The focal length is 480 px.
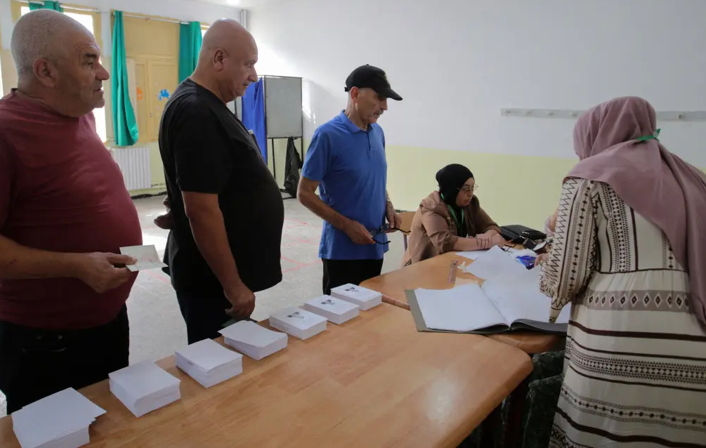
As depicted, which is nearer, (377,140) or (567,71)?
(377,140)

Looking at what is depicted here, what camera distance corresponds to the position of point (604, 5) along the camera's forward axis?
4457 millimetres

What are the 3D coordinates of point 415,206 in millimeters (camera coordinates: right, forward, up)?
(822, 6374, 234)

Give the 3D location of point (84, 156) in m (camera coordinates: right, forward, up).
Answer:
(-0.69, 1.22, 0.17)

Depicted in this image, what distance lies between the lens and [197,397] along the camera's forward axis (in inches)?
39.2

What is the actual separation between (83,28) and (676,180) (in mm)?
1513

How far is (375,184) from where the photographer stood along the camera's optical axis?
2.23m

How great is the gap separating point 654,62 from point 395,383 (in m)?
4.43

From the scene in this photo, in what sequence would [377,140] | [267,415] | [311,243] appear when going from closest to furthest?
[267,415] < [377,140] < [311,243]

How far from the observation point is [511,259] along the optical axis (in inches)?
81.5

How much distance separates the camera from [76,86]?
1.18m

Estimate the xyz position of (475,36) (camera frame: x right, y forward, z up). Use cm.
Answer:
(135, 538, 206)

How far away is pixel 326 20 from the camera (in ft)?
22.9

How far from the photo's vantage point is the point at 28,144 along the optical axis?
1089 millimetres

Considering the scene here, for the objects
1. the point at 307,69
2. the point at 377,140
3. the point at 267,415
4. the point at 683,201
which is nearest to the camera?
the point at 267,415

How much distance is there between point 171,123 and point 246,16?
7.70 metres

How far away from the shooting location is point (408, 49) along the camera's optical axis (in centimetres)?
602

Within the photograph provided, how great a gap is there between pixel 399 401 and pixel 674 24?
4.55 metres

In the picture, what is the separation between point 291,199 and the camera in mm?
7499

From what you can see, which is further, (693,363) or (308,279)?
(308,279)

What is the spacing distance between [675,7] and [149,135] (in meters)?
6.63

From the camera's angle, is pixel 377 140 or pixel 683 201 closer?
pixel 683 201

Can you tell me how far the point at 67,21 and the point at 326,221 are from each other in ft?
4.00
